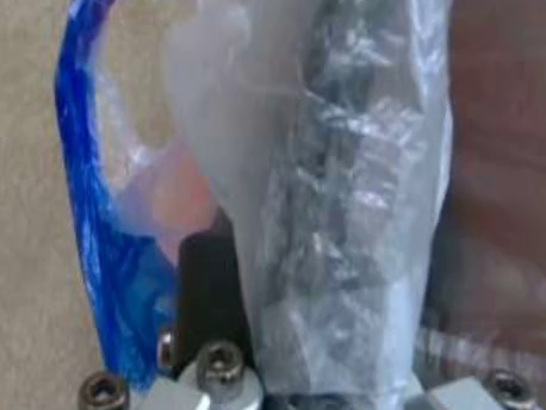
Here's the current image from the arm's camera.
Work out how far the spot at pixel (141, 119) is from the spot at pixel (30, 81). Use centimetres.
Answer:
about 8.0 centimetres
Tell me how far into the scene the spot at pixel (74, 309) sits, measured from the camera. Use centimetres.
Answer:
about 38.8 centimetres
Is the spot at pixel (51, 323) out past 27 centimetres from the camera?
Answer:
yes
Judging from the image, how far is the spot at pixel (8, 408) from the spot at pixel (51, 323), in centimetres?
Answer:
about 4.9 centimetres
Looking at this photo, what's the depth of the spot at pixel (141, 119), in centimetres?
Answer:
about 41.9 centimetres
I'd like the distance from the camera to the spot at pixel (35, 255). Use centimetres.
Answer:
about 38.0 centimetres
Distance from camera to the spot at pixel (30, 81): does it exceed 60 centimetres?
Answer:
no
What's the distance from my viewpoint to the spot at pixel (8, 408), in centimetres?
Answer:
about 36.4 centimetres
